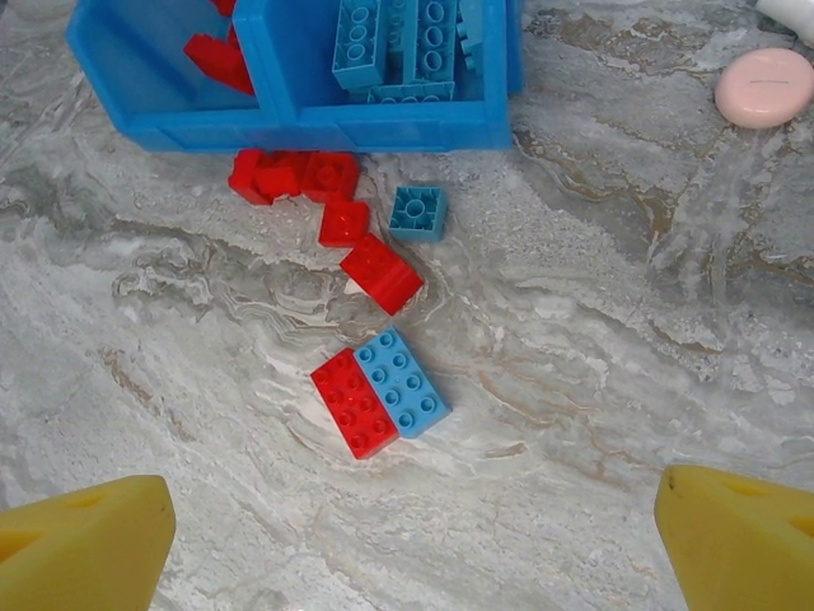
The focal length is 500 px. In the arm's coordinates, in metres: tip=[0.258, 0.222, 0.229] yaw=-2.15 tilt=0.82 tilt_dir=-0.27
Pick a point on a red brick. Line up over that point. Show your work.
Red brick: at (354, 401)
Where the gripper would land: (528, 479)
Error right in the image ~ -0.099 m
Error up in the image ~ 0.047 m
Image right, in the arm's axes = (cos(yaw), sin(yaw)) = (cos(-2.15), sin(-2.15)) = (-0.547, -0.837)
Image up, in the arm's axes = (-sin(yaw), cos(yaw)) = (0.837, -0.547)
Move = error right * image right + error up * image up = -0.099 * (-0.547, -0.837) + 0.047 * (0.837, -0.547) = (0.093, 0.057) m
Goal = tip + move = (0.258, 0.222) + (0.093, 0.057) = (0.351, 0.279) m
Length of the move = sqrt(0.093**2 + 0.057**2) = 0.109 m
Already lined up (within 0.02 m)? 0.109 >= 0.02, so no
